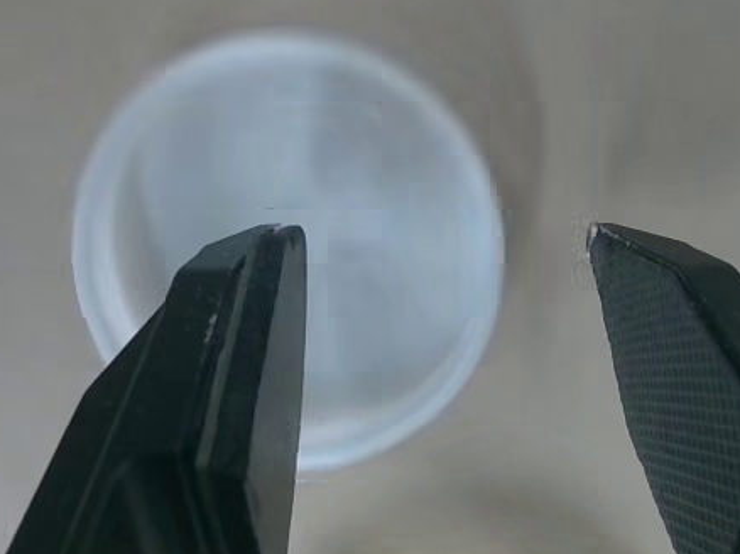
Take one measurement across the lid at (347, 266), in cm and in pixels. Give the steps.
True span ≈ 7.4 cm
Opposite edges: (104, 131), (486, 344)
Span in the image = sqrt((486 - 104)^2 + (344 - 131)^2) = 437 px
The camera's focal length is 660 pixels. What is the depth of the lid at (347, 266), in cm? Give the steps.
Distance from the camera = focal length * true span / span in the image = 660 * 7.4 / 437 = 11.2 cm
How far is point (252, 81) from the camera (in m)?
0.111
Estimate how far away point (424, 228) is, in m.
0.112
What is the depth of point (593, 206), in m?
0.111
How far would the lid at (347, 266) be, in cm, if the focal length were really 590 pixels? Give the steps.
Distance from the camera = focal length * true span / span in the image = 590 * 7.4 / 437 = 10.0 cm
